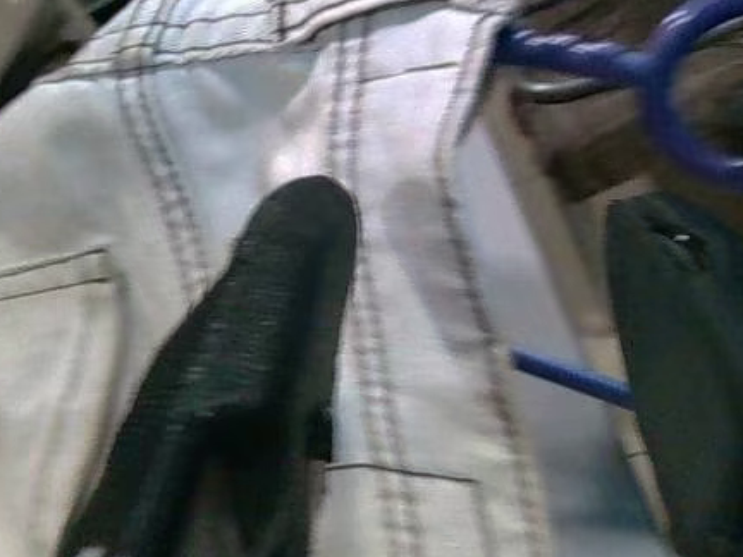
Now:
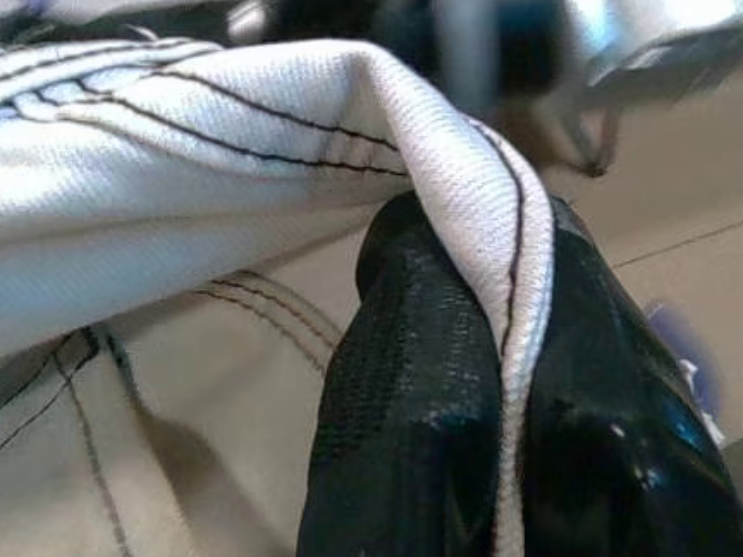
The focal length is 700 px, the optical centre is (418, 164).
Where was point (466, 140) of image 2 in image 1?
moved
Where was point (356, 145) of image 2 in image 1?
moved
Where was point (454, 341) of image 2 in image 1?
on the gripper
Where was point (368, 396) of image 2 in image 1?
on the gripper
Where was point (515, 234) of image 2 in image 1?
moved
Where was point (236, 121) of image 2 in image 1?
moved
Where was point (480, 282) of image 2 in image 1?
moved
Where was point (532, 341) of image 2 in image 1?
moved
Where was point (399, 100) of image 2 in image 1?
moved
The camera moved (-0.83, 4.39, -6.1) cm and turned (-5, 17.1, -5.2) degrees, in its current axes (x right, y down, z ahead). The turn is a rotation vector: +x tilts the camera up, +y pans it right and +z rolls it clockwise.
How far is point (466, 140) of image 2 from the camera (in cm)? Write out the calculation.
Same point in image 1: it moved, so can't triangulate
Estimated depth: about 7.2 cm
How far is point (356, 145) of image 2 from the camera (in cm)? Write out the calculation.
Same point in image 1: it moved, so can't triangulate
Estimated depth: about 8.1 cm
